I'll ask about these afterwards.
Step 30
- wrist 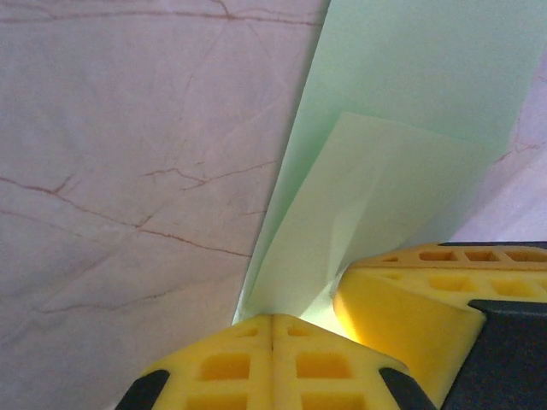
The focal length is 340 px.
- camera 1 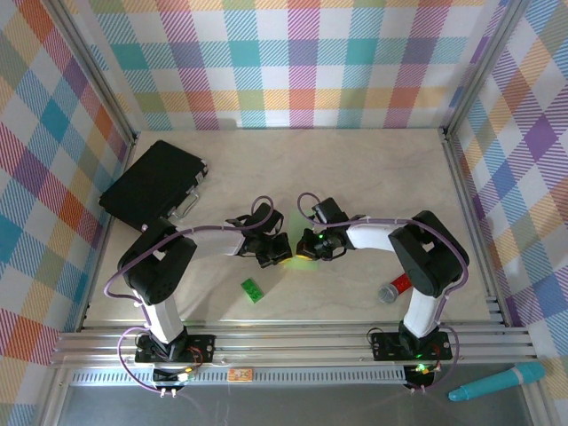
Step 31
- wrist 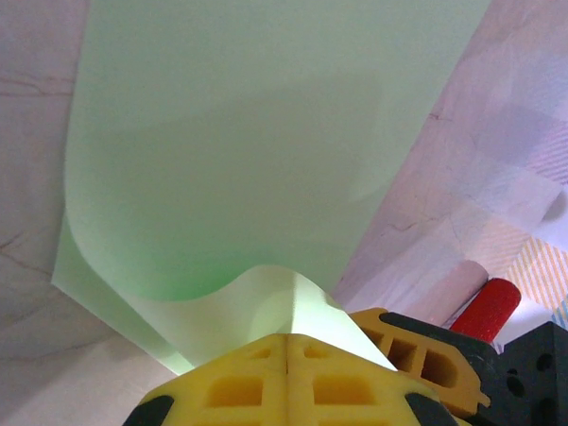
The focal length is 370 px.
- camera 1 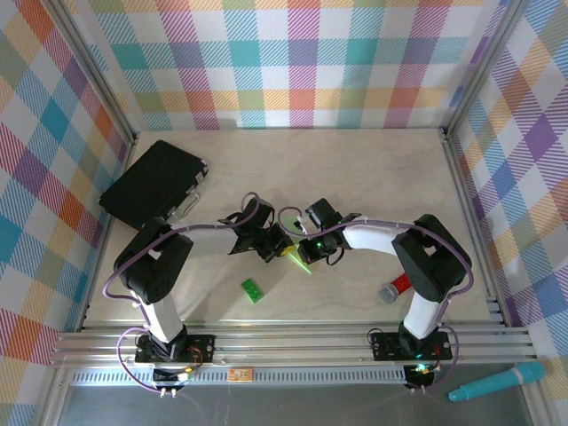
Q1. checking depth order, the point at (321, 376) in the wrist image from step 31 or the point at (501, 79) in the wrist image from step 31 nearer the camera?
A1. The point at (321, 376) in the wrist image from step 31

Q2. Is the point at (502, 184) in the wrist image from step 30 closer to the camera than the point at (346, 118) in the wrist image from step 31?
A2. No

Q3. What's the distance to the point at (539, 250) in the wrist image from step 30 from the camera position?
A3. Approximately 9.8 cm

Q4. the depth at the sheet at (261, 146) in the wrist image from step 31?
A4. Approximately 8.1 cm

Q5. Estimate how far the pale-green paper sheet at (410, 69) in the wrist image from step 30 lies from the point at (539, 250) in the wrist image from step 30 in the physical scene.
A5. Approximately 6.7 cm

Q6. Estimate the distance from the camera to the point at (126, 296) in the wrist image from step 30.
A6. Approximately 6.6 cm

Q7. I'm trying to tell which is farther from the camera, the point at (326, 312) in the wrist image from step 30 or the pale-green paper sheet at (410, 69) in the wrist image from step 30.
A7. The point at (326, 312) in the wrist image from step 30

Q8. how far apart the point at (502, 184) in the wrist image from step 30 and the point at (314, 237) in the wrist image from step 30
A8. Approximately 10.5 cm

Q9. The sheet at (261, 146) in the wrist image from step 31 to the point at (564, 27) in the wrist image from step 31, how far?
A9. Approximately 18.5 cm

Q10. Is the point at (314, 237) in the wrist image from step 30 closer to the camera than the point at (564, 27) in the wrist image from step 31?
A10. Yes

